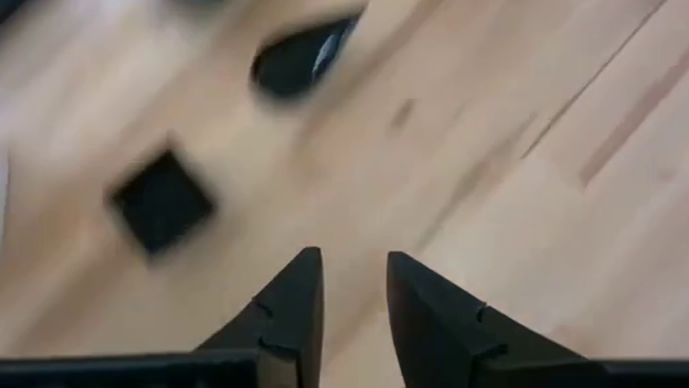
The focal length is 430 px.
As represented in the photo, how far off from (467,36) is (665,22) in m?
0.143

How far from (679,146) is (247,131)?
30.5 cm

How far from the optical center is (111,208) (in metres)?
0.290

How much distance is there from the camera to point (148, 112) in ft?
1.028

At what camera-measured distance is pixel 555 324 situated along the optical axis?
29.5cm

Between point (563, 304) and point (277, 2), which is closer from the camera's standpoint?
point (563, 304)

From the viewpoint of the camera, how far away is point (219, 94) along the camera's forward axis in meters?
0.316

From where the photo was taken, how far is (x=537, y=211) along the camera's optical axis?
1.003 ft

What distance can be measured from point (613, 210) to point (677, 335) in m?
0.090

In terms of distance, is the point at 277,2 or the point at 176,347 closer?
the point at 176,347

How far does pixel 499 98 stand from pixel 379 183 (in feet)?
0.350

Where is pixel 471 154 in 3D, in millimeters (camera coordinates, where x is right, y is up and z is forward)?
(89, 28, 311)

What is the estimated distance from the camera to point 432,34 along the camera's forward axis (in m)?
0.323

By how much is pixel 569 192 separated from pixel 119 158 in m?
0.323

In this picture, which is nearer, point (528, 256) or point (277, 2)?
point (528, 256)

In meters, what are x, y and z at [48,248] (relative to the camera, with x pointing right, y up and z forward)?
(-0.215, -0.040, 0.300)

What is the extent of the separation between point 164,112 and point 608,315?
1.119 feet

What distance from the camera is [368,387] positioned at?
289mm

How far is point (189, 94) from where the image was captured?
1.035 feet

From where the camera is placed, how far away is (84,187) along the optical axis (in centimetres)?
30.6

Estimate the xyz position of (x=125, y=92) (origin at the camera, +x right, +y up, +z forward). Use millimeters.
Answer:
(-165, 77, 315)
